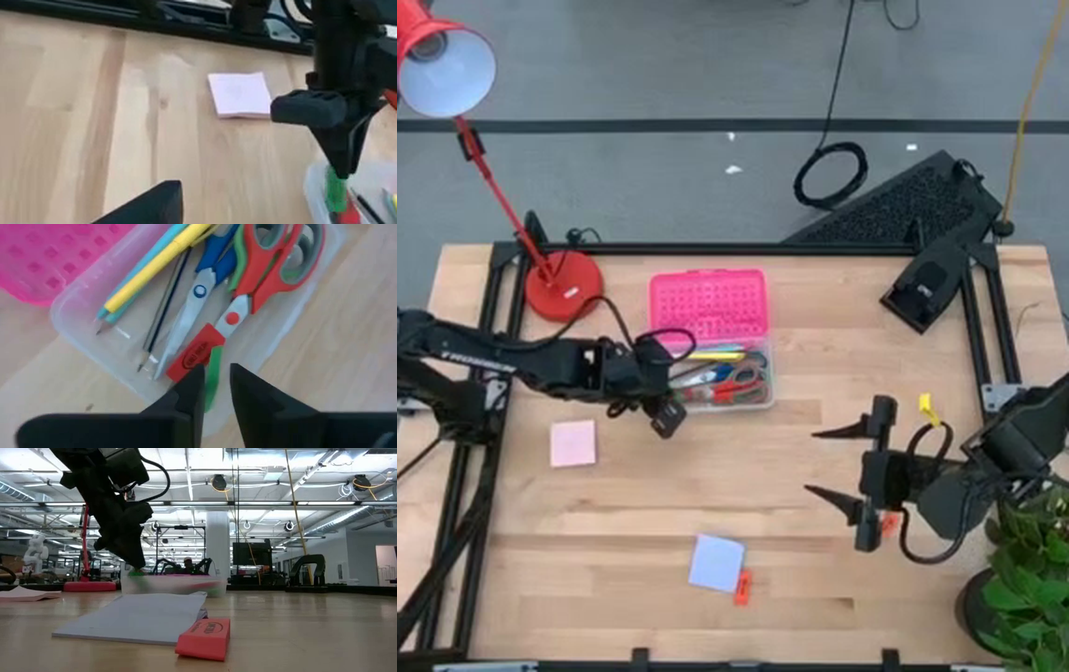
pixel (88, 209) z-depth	413 mm
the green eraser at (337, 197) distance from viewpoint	429 mm
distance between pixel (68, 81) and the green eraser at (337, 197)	330 mm
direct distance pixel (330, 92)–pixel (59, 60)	354 mm
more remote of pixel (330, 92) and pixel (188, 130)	pixel (188, 130)
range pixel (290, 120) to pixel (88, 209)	201 mm
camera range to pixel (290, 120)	343 mm
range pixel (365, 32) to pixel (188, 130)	235 mm
